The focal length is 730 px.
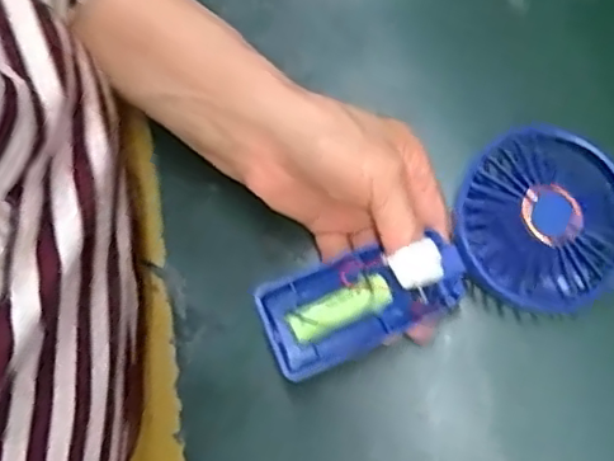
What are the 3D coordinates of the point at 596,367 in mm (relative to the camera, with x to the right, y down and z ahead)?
(148, 70, 361)

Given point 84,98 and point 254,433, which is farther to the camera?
point 254,433

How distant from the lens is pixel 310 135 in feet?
1.06

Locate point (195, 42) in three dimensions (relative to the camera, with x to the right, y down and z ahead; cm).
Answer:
(-5.1, -8.8, 34.8)

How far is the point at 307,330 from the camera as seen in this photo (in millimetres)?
339

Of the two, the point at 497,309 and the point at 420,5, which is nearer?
the point at 497,309

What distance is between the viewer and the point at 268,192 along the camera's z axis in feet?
1.13

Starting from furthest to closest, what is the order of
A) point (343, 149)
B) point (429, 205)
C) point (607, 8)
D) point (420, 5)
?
point (420, 5) → point (607, 8) → point (429, 205) → point (343, 149)

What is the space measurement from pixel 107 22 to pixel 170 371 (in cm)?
17.5

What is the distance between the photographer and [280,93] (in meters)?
0.33

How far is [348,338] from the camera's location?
1.124 ft

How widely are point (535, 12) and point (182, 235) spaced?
246 millimetres

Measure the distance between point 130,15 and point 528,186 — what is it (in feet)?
0.68

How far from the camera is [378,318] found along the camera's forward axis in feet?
1.13

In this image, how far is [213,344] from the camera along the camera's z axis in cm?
38.7

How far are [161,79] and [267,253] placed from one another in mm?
111

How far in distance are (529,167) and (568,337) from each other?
0.310 ft

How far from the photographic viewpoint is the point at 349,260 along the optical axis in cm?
34.8

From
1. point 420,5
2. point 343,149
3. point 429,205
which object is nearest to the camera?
point 343,149

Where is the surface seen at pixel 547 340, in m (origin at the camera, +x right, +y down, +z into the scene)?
(0.125, 0.057, 0.370)

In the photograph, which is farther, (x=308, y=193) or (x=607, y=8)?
(x=607, y=8)

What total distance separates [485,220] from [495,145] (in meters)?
0.04

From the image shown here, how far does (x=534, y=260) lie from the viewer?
1.113ft
